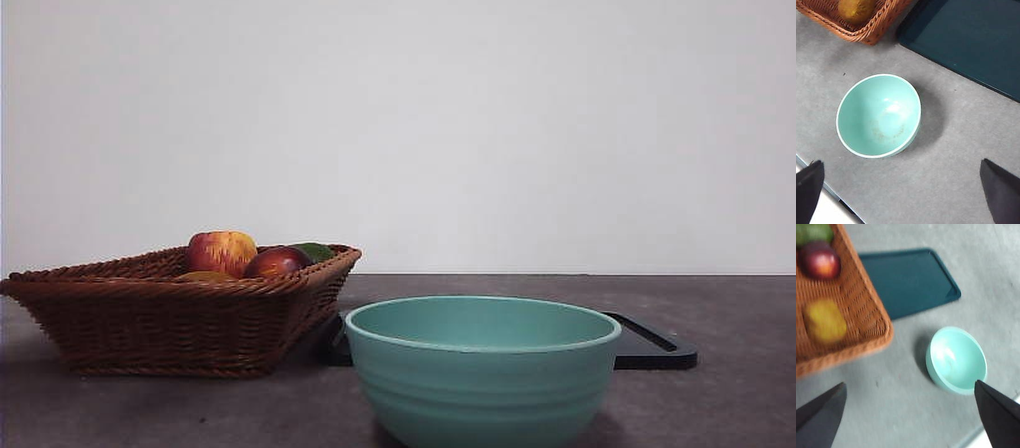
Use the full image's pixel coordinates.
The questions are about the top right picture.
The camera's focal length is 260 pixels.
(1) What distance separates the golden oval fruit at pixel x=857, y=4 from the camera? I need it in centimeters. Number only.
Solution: 45.9
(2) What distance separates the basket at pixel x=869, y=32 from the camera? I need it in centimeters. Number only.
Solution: 40.0
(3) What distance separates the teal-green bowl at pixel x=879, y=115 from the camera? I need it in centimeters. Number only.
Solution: 39.8
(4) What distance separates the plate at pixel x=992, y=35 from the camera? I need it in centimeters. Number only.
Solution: 40.0
